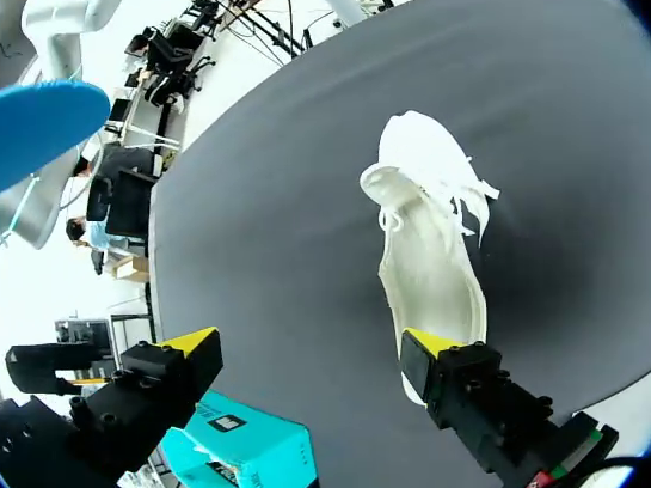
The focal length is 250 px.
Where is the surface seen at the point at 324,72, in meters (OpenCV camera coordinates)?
(0.002, -0.299, 0.368)

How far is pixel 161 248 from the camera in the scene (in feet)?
2.255

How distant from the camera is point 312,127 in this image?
37.2 cm

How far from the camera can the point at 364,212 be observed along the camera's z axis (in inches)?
12.43

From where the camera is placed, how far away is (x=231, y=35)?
225.8 cm

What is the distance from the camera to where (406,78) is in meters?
0.287

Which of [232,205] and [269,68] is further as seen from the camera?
[269,68]

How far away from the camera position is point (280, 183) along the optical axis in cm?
40.2

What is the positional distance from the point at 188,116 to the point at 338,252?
3.128m

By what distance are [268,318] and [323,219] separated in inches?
7.41

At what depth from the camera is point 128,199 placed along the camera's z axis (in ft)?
4.551

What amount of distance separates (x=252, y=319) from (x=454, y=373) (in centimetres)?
40.3

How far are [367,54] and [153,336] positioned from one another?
10.824 ft

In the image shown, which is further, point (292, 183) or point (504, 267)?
point (292, 183)

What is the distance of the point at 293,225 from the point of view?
0.380 meters

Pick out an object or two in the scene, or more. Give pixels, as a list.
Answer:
- shoe (427, 256)

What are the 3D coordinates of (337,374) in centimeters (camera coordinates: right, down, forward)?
(1.9, 18.3, 32.0)

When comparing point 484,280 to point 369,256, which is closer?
point 484,280
